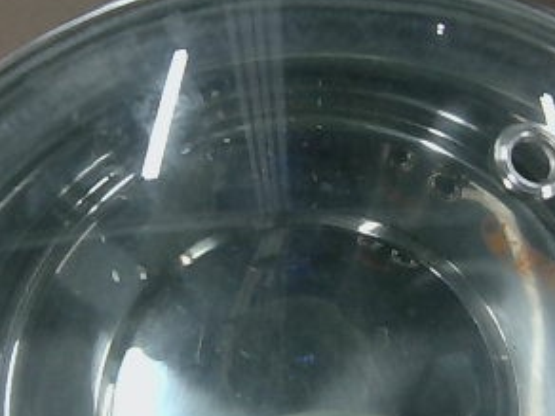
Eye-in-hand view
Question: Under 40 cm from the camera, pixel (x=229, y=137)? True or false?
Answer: True

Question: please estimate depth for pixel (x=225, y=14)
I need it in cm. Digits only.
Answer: 19.1

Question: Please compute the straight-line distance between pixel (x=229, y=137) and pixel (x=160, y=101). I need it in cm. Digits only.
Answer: 2.7

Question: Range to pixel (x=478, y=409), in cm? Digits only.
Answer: 27.5

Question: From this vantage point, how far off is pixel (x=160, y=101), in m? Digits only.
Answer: 0.206

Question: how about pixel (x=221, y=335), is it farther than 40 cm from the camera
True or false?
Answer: False

